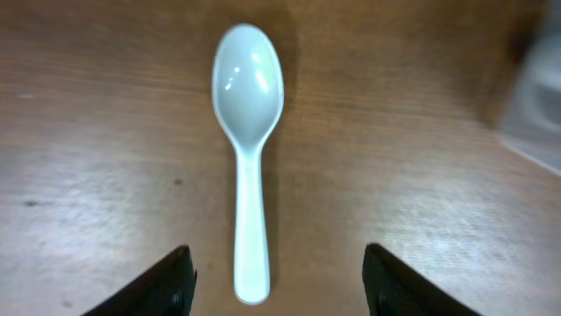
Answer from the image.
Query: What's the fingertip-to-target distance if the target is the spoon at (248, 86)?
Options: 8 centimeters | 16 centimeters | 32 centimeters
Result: 8 centimeters
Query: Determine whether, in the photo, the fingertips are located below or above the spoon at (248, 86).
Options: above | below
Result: below
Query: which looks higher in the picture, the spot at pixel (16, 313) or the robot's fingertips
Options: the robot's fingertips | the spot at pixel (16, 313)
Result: the robot's fingertips
